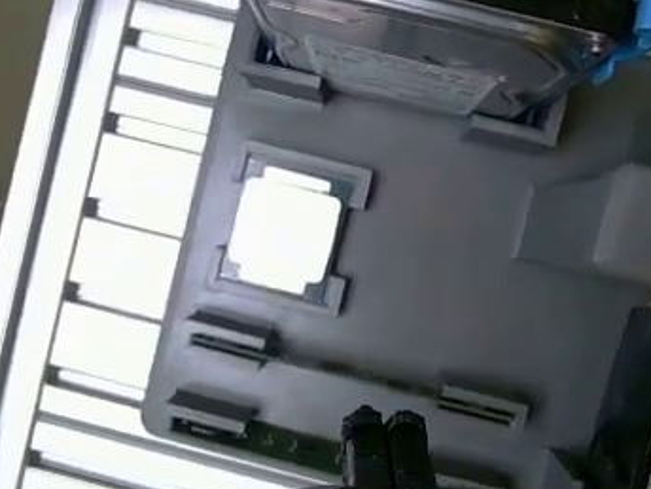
What's the distance from my viewpoint to the ram at [288, 440]?
31.7 cm
In three-dimensional space, how far apart are the square silver chip at [284, 235] and the ram at [288, 440]?
8.7 cm
What's the z-distance of the spot at [568, 434] from the camera?
31.9 cm
The square silver chip at [284, 235] is how far from the camera?
31.1 cm
